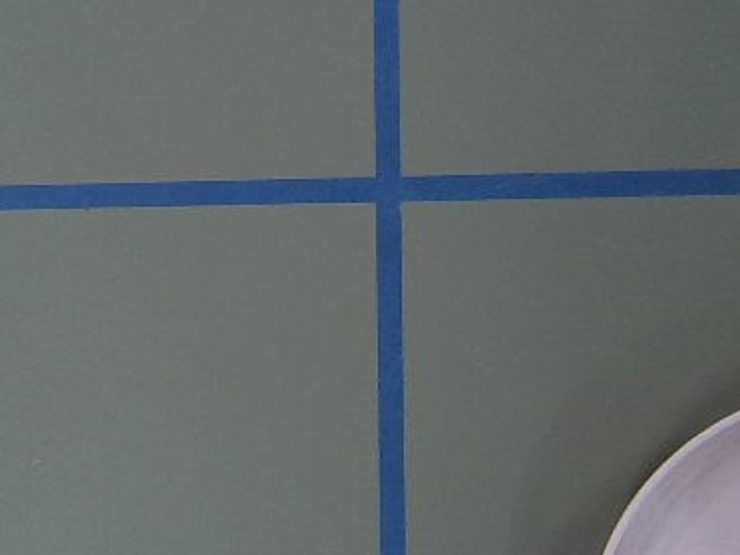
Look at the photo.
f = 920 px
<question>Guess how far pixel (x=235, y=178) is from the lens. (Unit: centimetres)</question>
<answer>37.0cm</answer>
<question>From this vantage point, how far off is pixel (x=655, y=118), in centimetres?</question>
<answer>37.3cm</answer>
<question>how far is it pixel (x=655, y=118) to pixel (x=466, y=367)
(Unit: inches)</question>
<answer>4.8in</answer>
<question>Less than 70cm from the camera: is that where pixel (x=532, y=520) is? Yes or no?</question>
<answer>Yes</answer>
